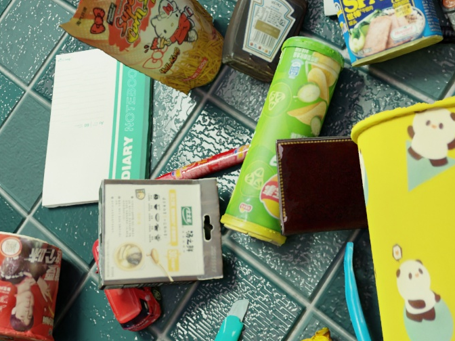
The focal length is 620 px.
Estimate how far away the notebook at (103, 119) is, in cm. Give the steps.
Opposite edges: (98, 49), (82, 203)
True size across the view ≈ 19.9 cm
Apparent size = √((98 − 82)² + (203 − 49)²) = 155 px
Distance from the camera = focal length × true size / apparent size = 620 × 19.9 / 155 = 79.6 cm
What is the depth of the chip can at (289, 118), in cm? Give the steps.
Opposite edges: (319, 40), (250, 236)
True size across the view ≈ 22.2 cm
Apparent size = √((319 − 250)² + (236 − 40)²) = 208 px
Distance from the camera = focal length × true size / apparent size = 620 × 22.2 / 208 = 66.2 cm
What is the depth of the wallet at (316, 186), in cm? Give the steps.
Opposite edges: (320, 137), (320, 232)
True size across the view ≈ 9.5 cm
Apparent size = 232 − 137 = 95 px
Distance from the camera = focal length × true size / apparent size = 620 × 9.5 / 95 = 62.0 cm
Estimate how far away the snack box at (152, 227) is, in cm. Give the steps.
Opposite edges: (98, 233), (221, 233)
True size across the view ≈ 13.3 cm
Apparent size = 221 − 98 = 123 px
Distance from the camera = focal length × true size / apparent size = 620 × 13.3 / 123 = 67.0 cm
